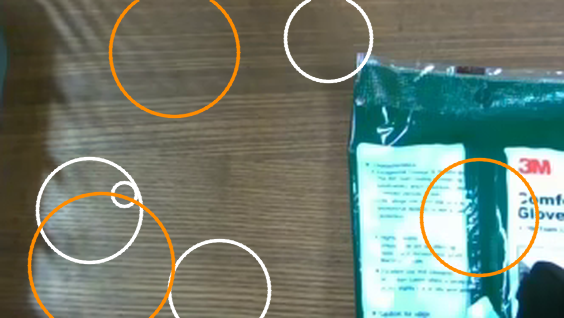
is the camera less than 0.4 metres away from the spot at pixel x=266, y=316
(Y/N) Y
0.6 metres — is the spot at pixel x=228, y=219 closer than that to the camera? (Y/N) Y
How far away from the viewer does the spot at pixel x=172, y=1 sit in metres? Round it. 0.29
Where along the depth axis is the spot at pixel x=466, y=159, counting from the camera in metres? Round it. 0.28
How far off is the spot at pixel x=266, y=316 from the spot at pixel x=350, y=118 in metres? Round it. 0.11
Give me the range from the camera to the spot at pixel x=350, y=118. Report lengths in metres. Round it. 0.29
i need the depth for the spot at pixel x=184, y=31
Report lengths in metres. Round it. 0.29
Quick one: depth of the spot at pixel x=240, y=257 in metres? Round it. 0.27
